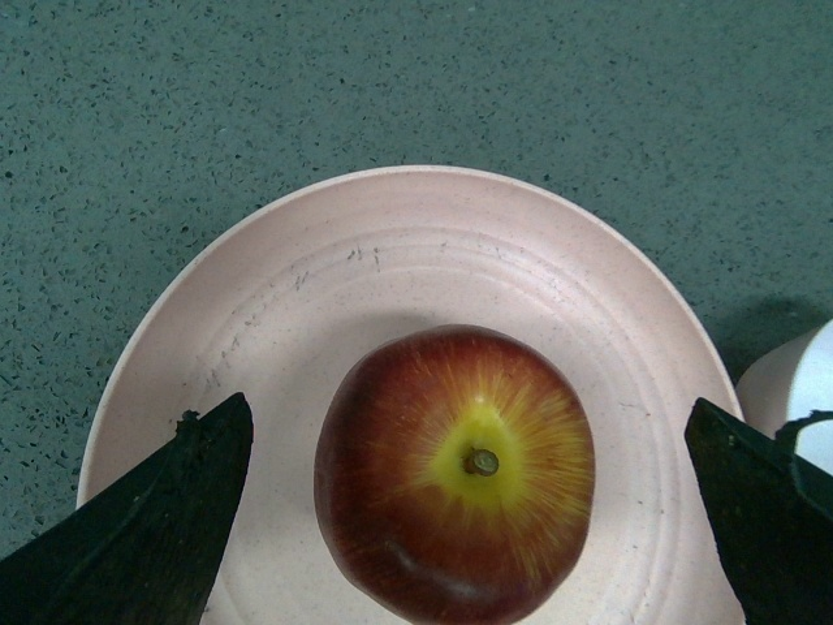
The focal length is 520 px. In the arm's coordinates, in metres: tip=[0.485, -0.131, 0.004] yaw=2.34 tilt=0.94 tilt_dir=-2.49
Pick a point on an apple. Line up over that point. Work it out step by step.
Apple: at (456, 475)
Where the gripper would land: (443, 436)
Error right in the picture ≈ 0.003 m
Error up in the picture ≈ -0.008 m
Picture right, in the arm's axes = (cos(yaw), sin(yaw)) = (cos(2.34), sin(2.34)) = (-0.696, 0.718)
Picture up, in the arm's axes = (-sin(yaw), cos(yaw)) = (-0.718, -0.696)
Move = error right · picture right + error up · picture up = 0.003 · (-0.696, 0.718) + (-0.008) · (-0.718, -0.696) = (0.004, 0.008) m
Target = tip + move = (0.485, -0.131) + (0.004, 0.008) = (0.489, -0.123) m
Distance to move = √(0.004² + 0.008²) = 0.009 m
Already lined up (within 0.02 m)? 0.009 < 0.02, so yes
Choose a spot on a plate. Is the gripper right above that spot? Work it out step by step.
Plate: at (428, 248)
Where the gripper would land: (443, 436)
Error right in the picture ≈ 0.006 m, ignoring height (the point only appears left of the landing spot because of the viewpoint)
Error up in the picture ≈ 0.084 m
Picture right, in the arm's axes = (cos(yaw), sin(yaw)) = (cos(2.34), sin(2.34)) = (-0.696, 0.718)
Picture up, in the arm's axes = (-sin(yaw), cos(yaw)) = (-0.718, -0.696)
Move = error right · picture right + error up · picture up = 0.006 · (-0.696, 0.718) + 0.084 · (-0.718, -0.696) = (-0.064, -0.054) m
Target = tip + move = (0.485, -0.131) + (-0.064, -0.054) = (0.421, -0.185) m
Distance to move = √((-0.064)² + (-0.054)²) = 0.084 m
Lined up (within 0.02 m)? 0.084 ≥ 0.02, so no
